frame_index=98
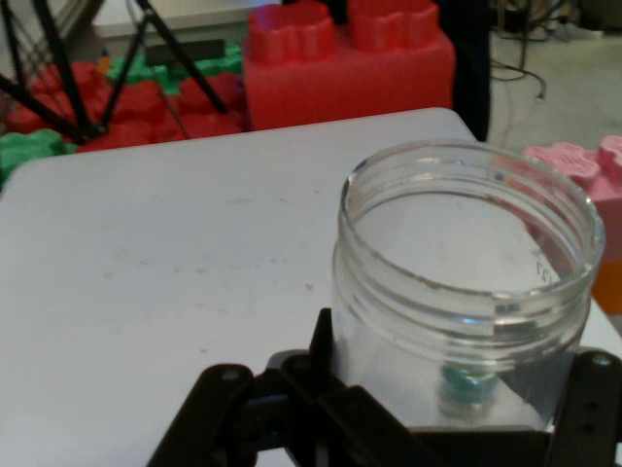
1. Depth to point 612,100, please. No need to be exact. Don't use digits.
one thousand eight hundred eighty millimetres
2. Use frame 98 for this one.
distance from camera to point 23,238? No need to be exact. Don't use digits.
six hundred forty-one millimetres
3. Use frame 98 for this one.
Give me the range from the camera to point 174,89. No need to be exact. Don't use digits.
one thousand ninety-nine millimetres
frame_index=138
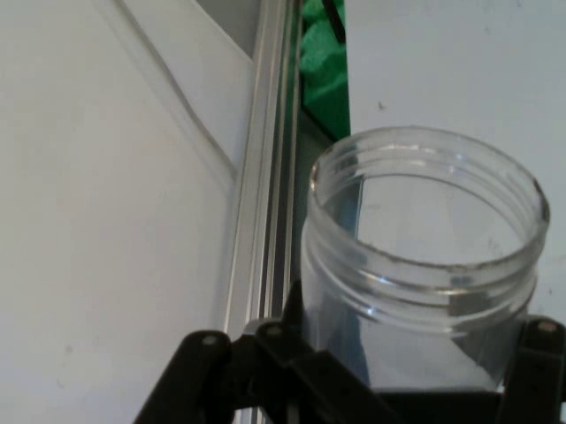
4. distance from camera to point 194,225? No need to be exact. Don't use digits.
six hundred thirty-four millimetres
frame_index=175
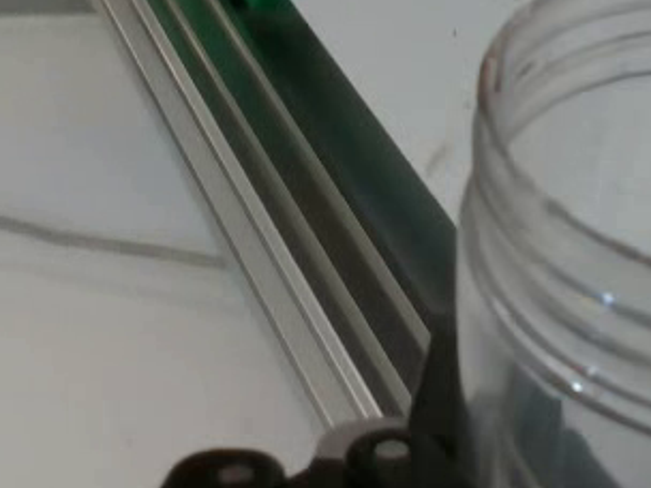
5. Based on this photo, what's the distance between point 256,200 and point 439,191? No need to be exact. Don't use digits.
one hundred ninety-seven millimetres
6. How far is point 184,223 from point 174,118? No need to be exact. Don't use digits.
sixty-four millimetres
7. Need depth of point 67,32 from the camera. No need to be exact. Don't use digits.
eight hundred eighty-one millimetres
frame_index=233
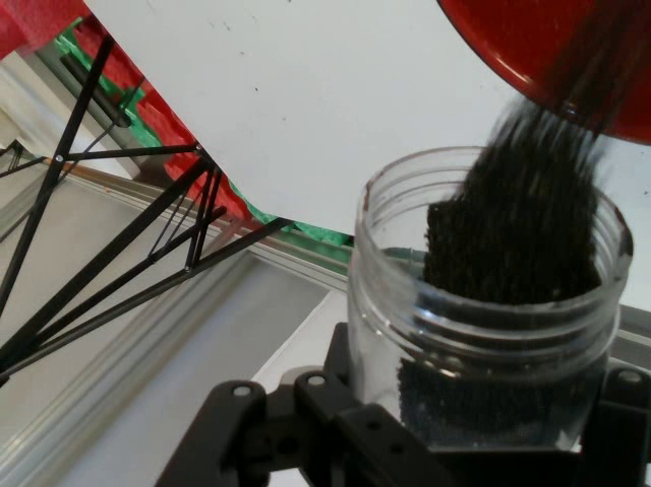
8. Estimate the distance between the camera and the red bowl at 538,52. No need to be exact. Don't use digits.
two hundred thirty millimetres
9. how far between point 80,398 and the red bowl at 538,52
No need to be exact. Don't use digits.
nine hundred ninety-eight millimetres
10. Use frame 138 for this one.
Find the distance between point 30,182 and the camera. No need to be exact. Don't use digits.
four hundred eighty-nine millimetres
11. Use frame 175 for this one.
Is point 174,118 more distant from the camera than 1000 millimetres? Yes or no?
no
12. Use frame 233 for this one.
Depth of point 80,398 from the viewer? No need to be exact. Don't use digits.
one thousand thirty-six millimetres
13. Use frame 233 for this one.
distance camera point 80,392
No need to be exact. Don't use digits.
one thousand thirty-eight millimetres
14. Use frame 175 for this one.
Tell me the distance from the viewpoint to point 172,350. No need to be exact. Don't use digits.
six hundred ninety-seven millimetres
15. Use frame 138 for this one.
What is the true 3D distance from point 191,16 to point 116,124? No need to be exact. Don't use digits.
two hundred seventy-four millimetres
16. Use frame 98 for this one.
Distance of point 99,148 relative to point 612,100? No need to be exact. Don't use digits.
one thousand six hundred thirty-four millimetres
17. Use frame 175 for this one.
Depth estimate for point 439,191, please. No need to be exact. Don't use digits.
four hundred ninety-six millimetres
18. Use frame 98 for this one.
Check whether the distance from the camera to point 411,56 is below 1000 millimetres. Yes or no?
yes
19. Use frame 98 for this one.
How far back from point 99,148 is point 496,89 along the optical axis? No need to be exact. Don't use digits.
one thousand ninety-nine millimetres
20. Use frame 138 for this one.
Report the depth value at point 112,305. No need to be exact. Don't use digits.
five hundred eight millimetres
